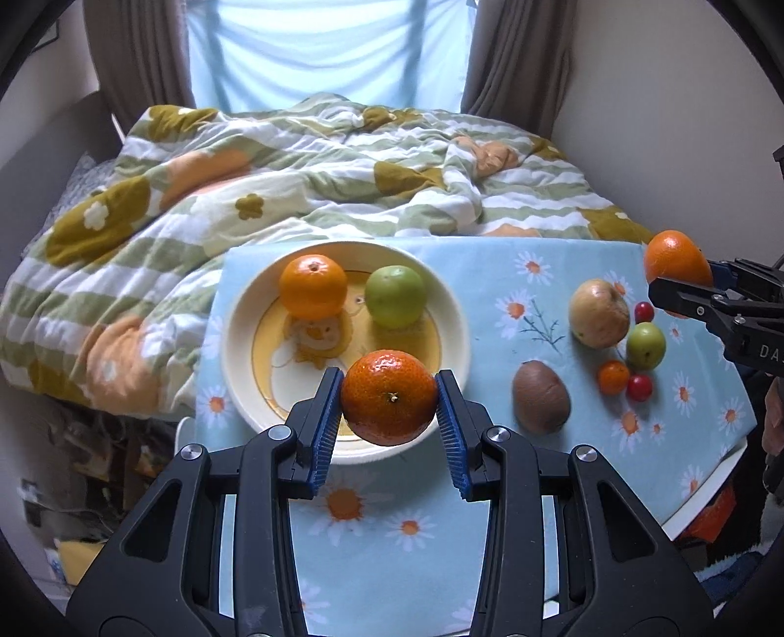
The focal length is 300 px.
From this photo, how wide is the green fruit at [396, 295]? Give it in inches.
2.0 in
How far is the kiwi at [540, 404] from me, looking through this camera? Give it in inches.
8.0 in
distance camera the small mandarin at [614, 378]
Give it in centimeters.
22.3 cm
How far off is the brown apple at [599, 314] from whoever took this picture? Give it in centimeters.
23.2 cm
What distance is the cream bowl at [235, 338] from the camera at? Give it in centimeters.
22.2 cm
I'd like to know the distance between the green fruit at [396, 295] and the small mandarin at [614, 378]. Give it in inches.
8.8 in
